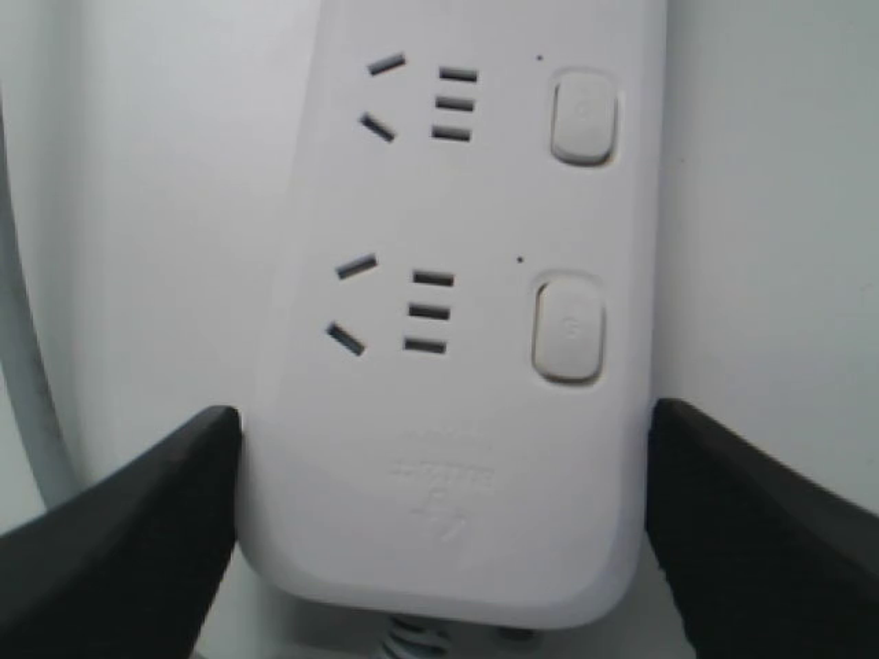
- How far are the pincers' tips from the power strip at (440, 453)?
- 0.4in
